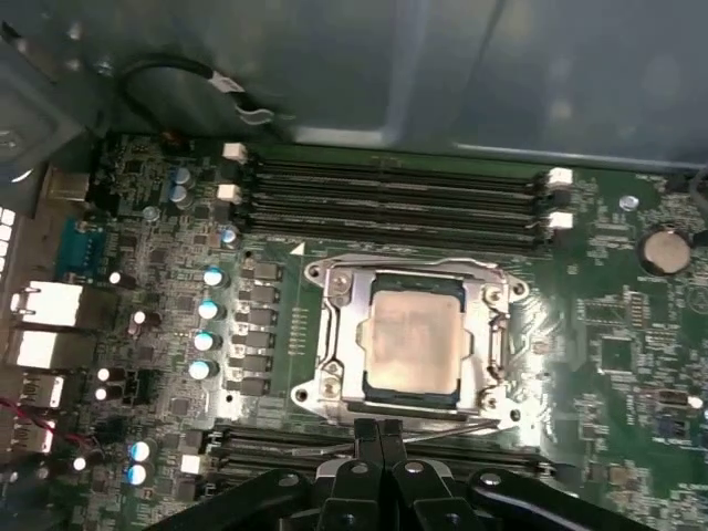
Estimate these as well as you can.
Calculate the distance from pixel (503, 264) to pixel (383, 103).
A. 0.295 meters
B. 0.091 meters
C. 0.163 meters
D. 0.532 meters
B
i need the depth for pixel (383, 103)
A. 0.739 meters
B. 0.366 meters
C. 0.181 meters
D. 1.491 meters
C
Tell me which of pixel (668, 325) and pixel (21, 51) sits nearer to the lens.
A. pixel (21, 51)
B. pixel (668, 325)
A
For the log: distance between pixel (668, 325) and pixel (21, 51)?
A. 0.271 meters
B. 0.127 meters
A
